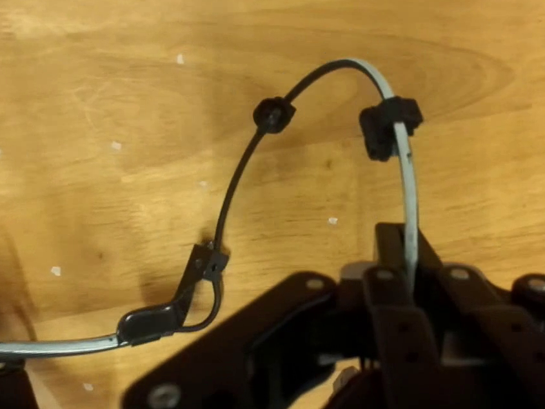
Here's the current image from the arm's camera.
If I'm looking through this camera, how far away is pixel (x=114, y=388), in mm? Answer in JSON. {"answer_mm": 307}
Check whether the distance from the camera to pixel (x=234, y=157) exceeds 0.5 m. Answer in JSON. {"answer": false}
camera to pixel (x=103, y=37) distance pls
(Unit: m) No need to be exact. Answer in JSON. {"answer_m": 0.27}
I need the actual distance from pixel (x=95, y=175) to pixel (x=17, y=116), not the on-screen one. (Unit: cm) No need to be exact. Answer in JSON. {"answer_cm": 5}
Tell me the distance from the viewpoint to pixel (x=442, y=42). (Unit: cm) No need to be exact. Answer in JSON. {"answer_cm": 28}
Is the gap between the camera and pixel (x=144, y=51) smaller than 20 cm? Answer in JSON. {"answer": false}
